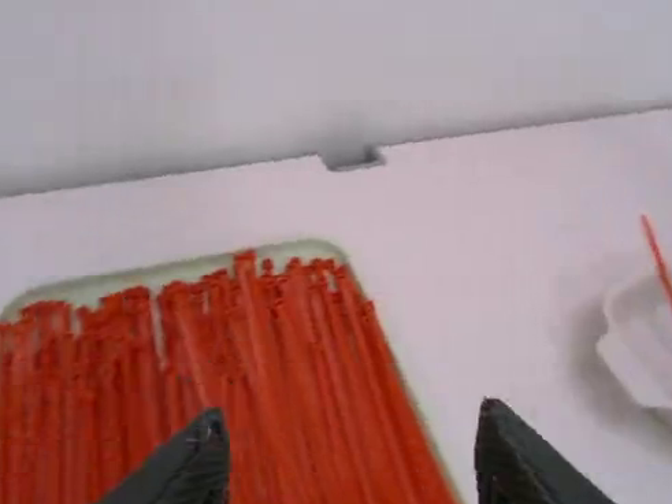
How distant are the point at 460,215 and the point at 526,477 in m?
0.469

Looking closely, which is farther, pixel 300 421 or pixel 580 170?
pixel 580 170

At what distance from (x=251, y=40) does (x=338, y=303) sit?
0.816 ft

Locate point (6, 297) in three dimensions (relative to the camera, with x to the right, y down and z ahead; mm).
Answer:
(-246, 34, 403)

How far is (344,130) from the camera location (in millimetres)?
580

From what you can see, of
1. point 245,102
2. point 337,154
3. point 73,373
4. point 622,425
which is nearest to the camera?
point 73,373

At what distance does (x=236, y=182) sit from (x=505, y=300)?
0.902 feet

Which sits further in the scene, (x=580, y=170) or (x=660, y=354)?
(x=580, y=170)

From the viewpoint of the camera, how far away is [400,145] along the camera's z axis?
59.5 centimetres

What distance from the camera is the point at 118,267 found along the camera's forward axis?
0.435m

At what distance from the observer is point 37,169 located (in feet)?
1.614

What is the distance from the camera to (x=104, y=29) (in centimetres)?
42.9

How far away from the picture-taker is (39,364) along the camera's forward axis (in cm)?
36.0

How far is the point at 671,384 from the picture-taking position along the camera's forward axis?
409mm

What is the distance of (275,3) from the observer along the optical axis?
460 millimetres

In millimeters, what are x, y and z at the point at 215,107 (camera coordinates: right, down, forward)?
(-115, -138, 511)

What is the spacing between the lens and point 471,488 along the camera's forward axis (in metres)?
0.342

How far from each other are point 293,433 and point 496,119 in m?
0.467

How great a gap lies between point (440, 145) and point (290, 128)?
0.172 m

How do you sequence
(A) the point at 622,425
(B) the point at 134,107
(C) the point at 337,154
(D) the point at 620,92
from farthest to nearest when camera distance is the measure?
(D) the point at 620,92, (C) the point at 337,154, (B) the point at 134,107, (A) the point at 622,425

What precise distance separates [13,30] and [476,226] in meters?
0.424

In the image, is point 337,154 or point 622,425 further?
point 337,154

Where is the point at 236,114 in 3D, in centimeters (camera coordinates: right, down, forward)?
(-9.8, -13.5, 52.2)
